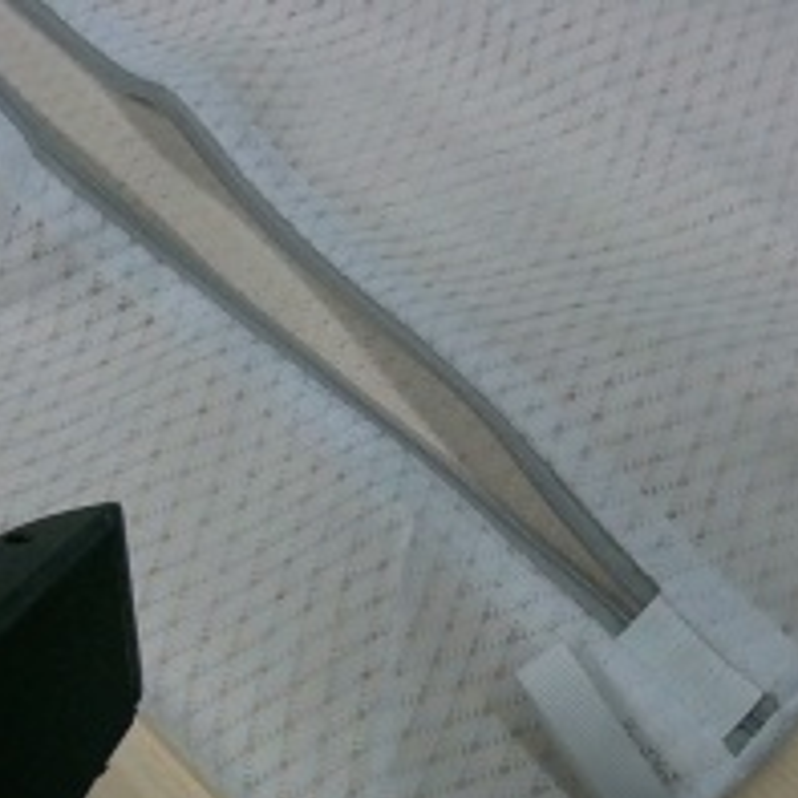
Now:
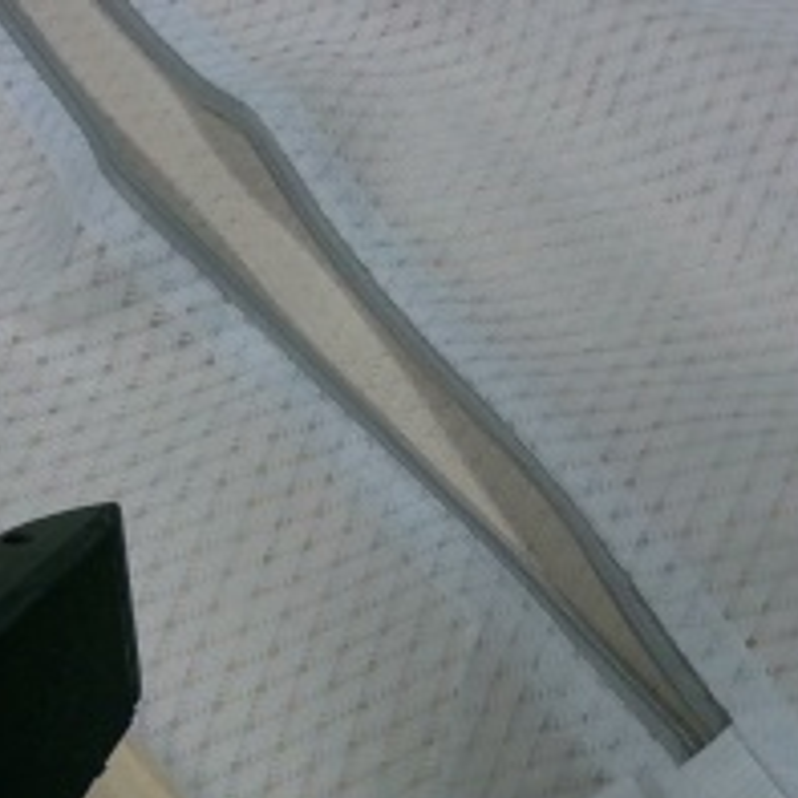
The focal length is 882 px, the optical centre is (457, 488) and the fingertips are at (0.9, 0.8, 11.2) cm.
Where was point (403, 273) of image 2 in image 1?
[323, 223]
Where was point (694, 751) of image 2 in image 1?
[628, 622]
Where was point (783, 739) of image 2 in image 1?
[710, 600]
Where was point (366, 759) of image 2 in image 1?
[315, 657]
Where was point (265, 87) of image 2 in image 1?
[183, 71]
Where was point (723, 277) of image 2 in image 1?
[622, 194]
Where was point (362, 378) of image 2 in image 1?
[293, 322]
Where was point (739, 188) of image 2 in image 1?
[629, 111]
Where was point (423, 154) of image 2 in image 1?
[336, 117]
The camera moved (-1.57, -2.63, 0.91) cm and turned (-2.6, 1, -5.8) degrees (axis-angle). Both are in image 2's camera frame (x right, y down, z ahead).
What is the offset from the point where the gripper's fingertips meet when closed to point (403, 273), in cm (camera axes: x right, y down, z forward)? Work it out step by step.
In image 1: (323, 223)
Lens distortion: small
Corrected for the turn = (323, 223) rotated by (2.6, -1, 5.8) degrees = (335, 165)
Parallax in y = 165 - 273 = -108 px
Pixels from centre = 165 - 488 = -323 px
Depth = (focal length * move down - pixels from centre * move ahead) / parallax = (882 * (-2.63) - (-323) * 0.91) / (-108) = (-2319.66 - (-293.93)) / (-108) = -2025.73 / (-108) = 18.8 cm
Right of the camera = (x - centre x) * depth / focal length = (403 - 457) * 18.8 / 882 = -1.2 cm
Down from the camera = (y - centre y) * depth / focal length = (273 - 488) * 18.8 / 882 = -4.6 cm
Offset = (right, down, depth) - fingertips = (-1.2, -4.6, 18.8) - (0.9, 0.8, 11.2) = (-2.1, -5.4, 7.6) cm
Between the fingers? no
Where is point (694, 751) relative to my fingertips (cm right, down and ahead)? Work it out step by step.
In image 1: (628, 622)
Lens distortion: small
Corrected for the turn = (628, 622) rotated by (2.6, -1, 5.8) degrees = (599, 597)
Parallax in y = 597 - 751 = -154 px
Pixels from centre = 597 - 488 = 109 px
Depth = (focal length * move down - pixels from centre * move ahead) / parallax = (882 * (-2.63) - 109 * 0.91) / (-154) = (-2319.66 - 99.19) / (-154) = -2418.85 / (-154) = 15.7 cm
Right of the camera = (x - centre x) * depth / focal length = (694 - 457) * 15.7 / 882 = 4.2 cm
Down from the camera = (y - centre y) * depth / focal length = (751 - 488) * 15.7 / 882 = 4.7 cm
Offset = (right, down, depth) - fingertips = (4.2, 4.7, 15.7) - (0.9, 0.8, 11.2) = (3.3, 3.9, 4.5) cm
Between the fingers? no
